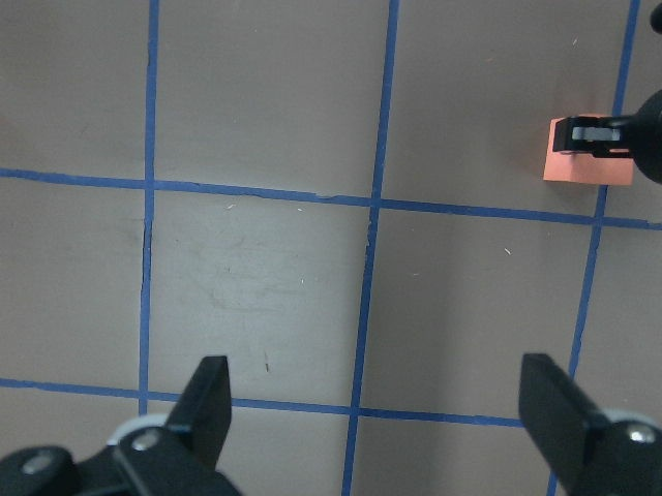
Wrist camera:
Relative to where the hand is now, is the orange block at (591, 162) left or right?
That's right.
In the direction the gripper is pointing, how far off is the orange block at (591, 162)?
12.3 inches in the pointing direction.
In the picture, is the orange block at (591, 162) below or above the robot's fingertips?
The orange block at (591, 162) appears above the robot's fingertips in the picture.
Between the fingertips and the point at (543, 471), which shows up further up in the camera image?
The fingertips are further up in the camera image.
